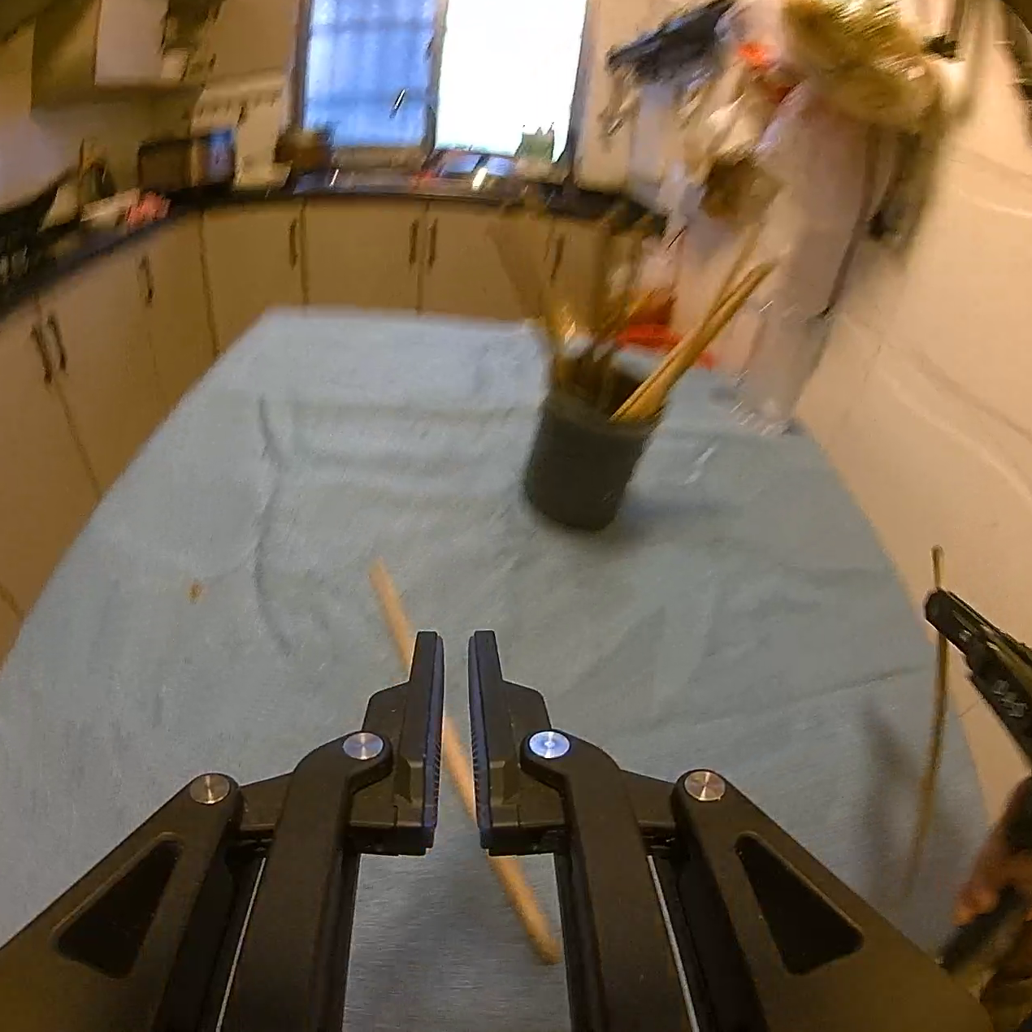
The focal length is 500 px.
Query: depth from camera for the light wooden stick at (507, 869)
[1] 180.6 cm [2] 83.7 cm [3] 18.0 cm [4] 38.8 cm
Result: 3
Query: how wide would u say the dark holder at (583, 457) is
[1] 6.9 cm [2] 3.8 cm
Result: 1
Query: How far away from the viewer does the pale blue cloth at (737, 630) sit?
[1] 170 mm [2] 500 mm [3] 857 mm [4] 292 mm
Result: 4
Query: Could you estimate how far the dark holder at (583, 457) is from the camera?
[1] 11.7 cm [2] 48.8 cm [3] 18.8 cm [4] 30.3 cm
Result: 4
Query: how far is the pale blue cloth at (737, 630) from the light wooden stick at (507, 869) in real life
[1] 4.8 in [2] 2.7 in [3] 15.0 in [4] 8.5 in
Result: 4
